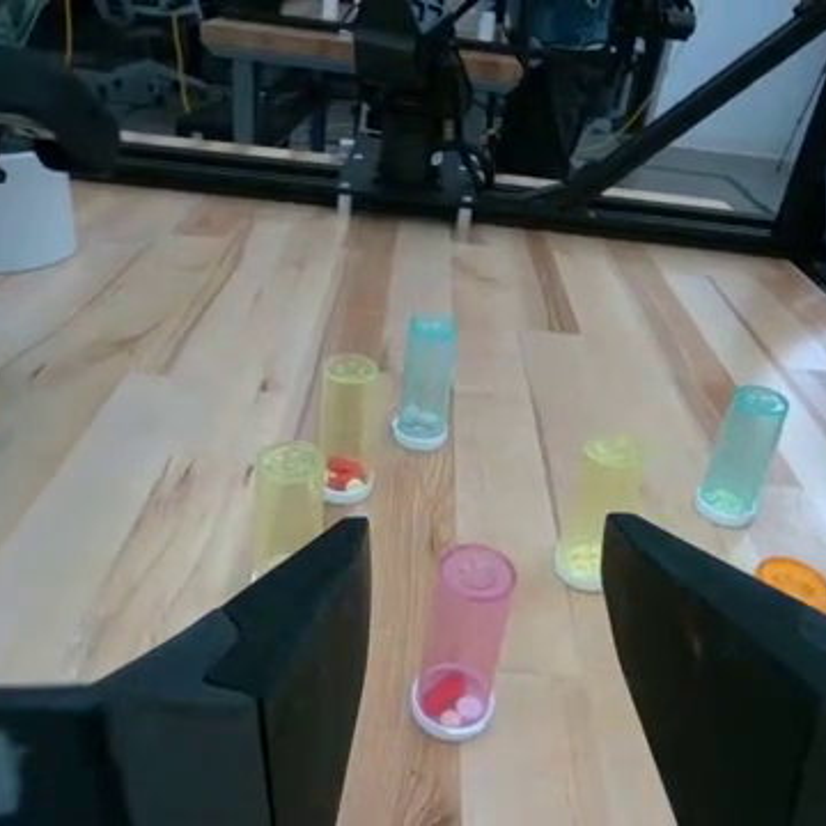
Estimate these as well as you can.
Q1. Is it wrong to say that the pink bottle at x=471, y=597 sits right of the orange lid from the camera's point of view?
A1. Yes.

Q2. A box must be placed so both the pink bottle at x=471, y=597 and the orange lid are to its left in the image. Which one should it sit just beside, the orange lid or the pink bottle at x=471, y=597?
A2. The orange lid.

